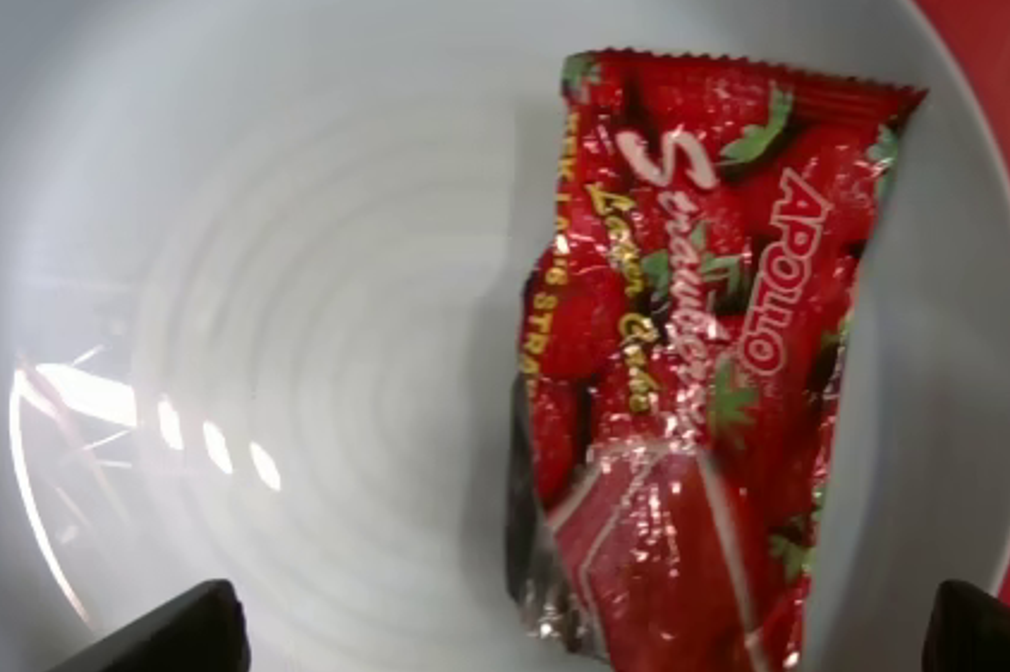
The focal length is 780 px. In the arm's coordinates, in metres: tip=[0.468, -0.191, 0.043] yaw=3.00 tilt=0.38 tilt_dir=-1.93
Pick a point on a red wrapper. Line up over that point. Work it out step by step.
Red wrapper: pixel (700, 419)
Where the gripper would land: (572, 551)
Gap right in the image ≈ 0.021 m
Gap up in the image ≈ 0.019 m
Image right, in the arm's axes = (cos(yaw), sin(yaw)) = (cos(3.00), sin(3.00)) = (-0.990, 0.141)
Image up, in the arm's axes = (-sin(yaw), cos(yaw)) = (-0.141, -0.990)
Move = gap right × image right + gap up × image up = 0.021 × (-0.990, 0.141) + 0.019 × (-0.141, -0.990) = (-0.023, -0.016) m
New position = tip + move = (0.468, -0.191) + (-0.023, -0.016) = (0.445, -0.207) m
Length of the move = √((-0.023)² + (-0.016)²) = 0.028 m
Lined up before the move (within 0.02 m)? 0.028 ≥ 0.02, so no
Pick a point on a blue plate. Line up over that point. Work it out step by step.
Blue plate: pixel (259, 273)
Where the gripper would land: (572, 551)
Gap right in the image ≈ -0.051 m
Gap up in the image ≈ 0.042 m
Image right, in the arm's axes = (cos(yaw), sin(yaw)) = (cos(3.00), sin(3.00)) = (-0.990, 0.141)
Image up, in the arm's axes = (-sin(yaw), cos(yaw)) = (-0.141, -0.990)
Move = gap right × image right + gap up × image up = -0.051 × (-0.990, 0.141) + 0.042 × (-0.141, -0.990) = (0.045, -0.049) m
New position = tip + move = (0.468, -0.191) + (0.045, -0.049) = (0.513, -0.240) m
Length of the move = √(0.045² + (-0.049)²) = 0.067 m
Lined up before the move (within 0.02 m)? 0.067 ≥ 0.02, so no
